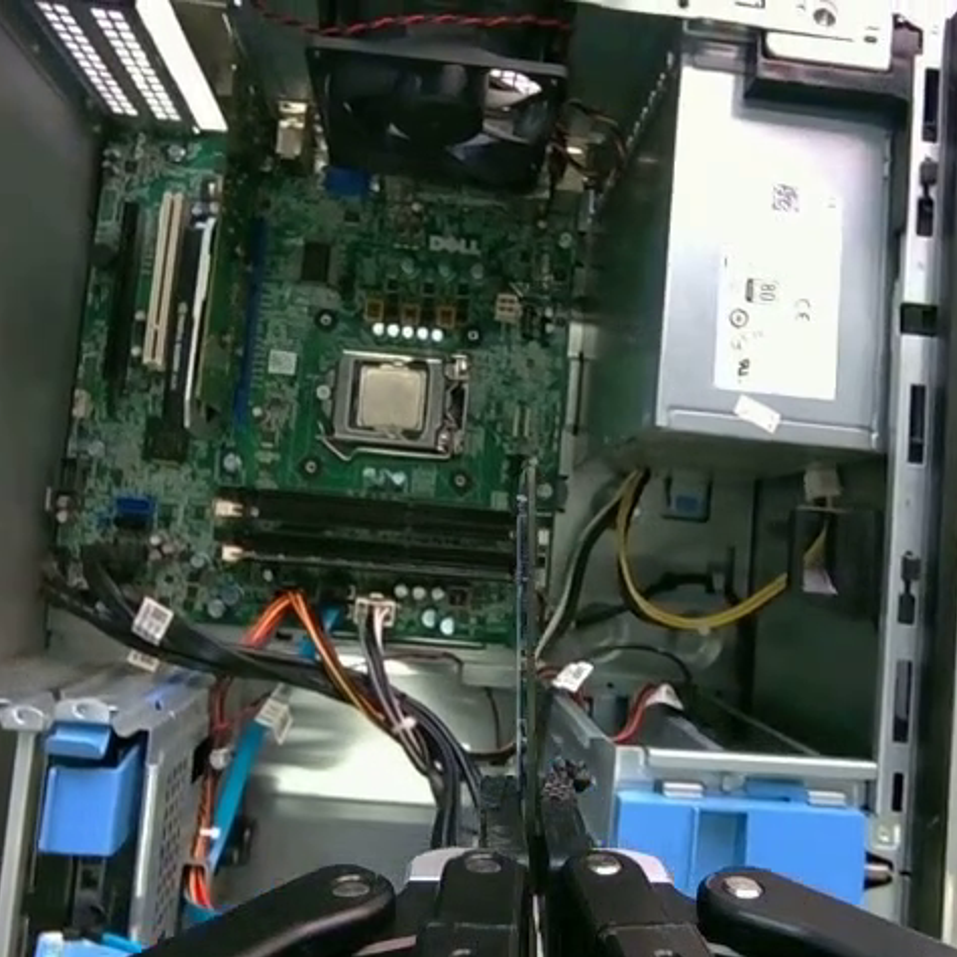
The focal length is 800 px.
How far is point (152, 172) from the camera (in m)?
0.40
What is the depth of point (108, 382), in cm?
39.0
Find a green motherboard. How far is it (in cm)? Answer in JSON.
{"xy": [322, 374], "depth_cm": 40.4}
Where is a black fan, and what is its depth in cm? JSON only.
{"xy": [447, 101], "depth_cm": 30.1}
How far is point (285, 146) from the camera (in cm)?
38.6
